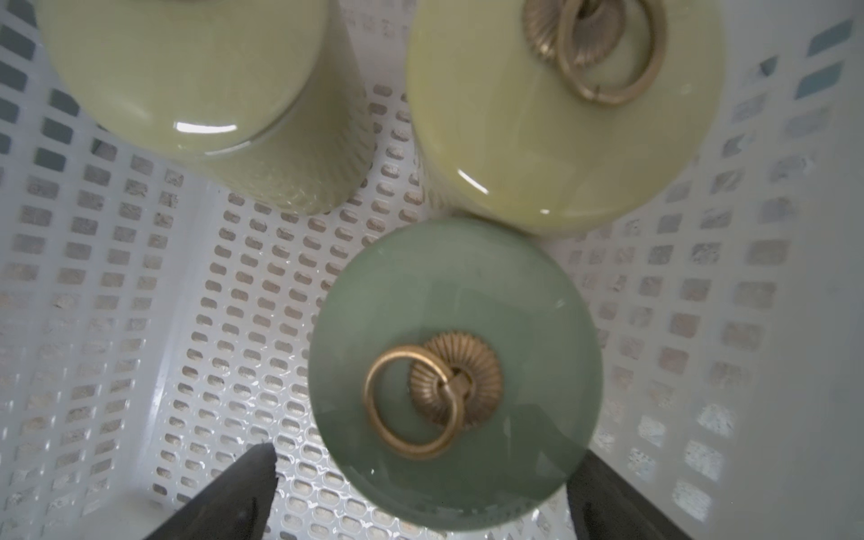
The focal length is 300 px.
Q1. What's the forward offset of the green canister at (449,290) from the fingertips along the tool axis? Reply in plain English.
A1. Moving straight along its axis, the tool tip reaches the level of the green canister at (449,290) after 0.3 inches.

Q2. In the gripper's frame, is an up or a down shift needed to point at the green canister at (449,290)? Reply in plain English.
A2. For pointing at the green canister at (449,290), the required vertical shift in the tool frame is up.

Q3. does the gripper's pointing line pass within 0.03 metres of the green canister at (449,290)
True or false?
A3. False

